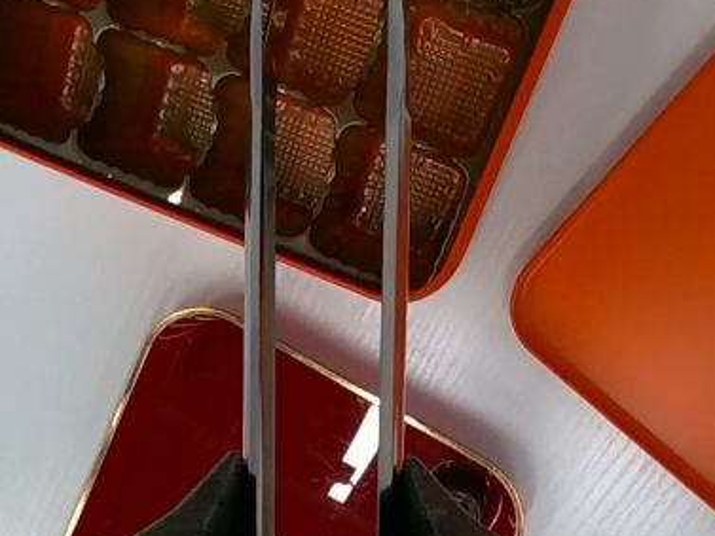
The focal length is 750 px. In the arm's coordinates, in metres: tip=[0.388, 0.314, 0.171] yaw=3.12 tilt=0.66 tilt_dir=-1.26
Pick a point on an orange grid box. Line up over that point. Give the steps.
Orange grid box: at (31, 144)
Going straight down, the gripper lands at: (421, 333)
Gap right in the image ≈ -0.128 m
Gap up in the image ≈ 0.068 m
Image right, in the arm's axes = (cos(yaw), sin(yaw)) = (cos(3.12), sin(3.12)) = (-1.000, 0.022)
Image up, in the arm's axes = (-sin(yaw), cos(yaw)) = (-0.022, -1.000)
Move = gap right × image right + gap up × image up = -0.128 × (-1.000, 0.022) + 0.068 × (-0.022, -1.000) = (0.127, -0.071) m
Goal = tip + move = (0.388, 0.314) + (0.127, -0.071) = (0.515, 0.243) m
Length of the move = √(0.127² + (-0.071)²) = 0.145 m
Lined up before moving (within 0.02 m)? 0.145 ≥ 0.02, so no
